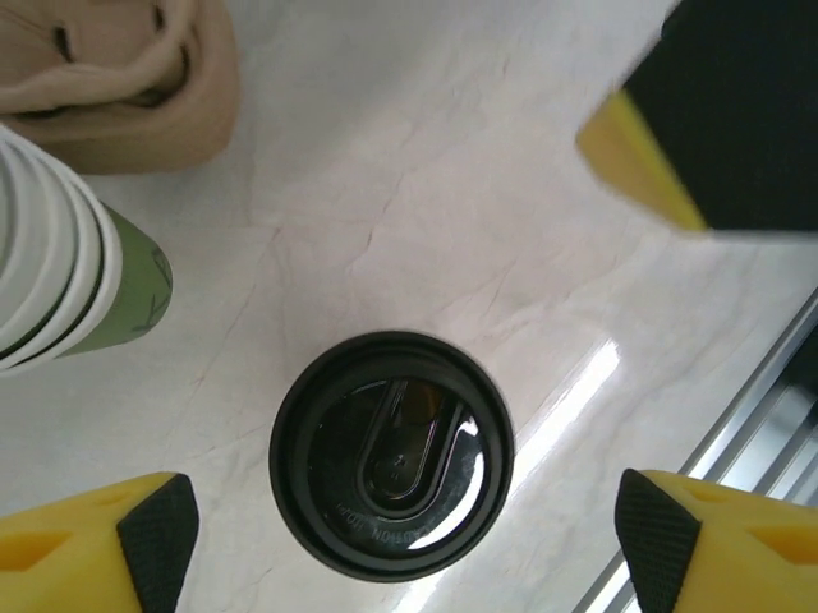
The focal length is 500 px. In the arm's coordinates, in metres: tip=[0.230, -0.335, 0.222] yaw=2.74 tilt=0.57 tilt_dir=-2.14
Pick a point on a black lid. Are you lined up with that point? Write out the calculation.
Black lid: at (393, 443)
Spot straight below the gripper: (380, 437)
Gap right in the picture ≈ 0.005 m
Gap up in the picture ≈ -0.003 m
Picture right, in the arm's axes = (cos(yaw), sin(yaw)) = (cos(2.74), sin(2.74)) = (-0.920, 0.391)
Picture up, in the arm's axes = (-sin(yaw), cos(yaw)) = (-0.391, -0.920)
Move = gap right · picture right + gap up · picture up = 0.005 · (-0.920, 0.391) + (-0.003) · (-0.391, -0.920) = (-0.003, 0.005) m
Target = tip + move = (0.230, -0.335) + (-0.003, 0.005) = (0.227, -0.330) m
Distance to move = √((-0.003)² + 0.005²) = 0.006 m
Lined up (within 0.02 m)? 0.006 < 0.02, so yes
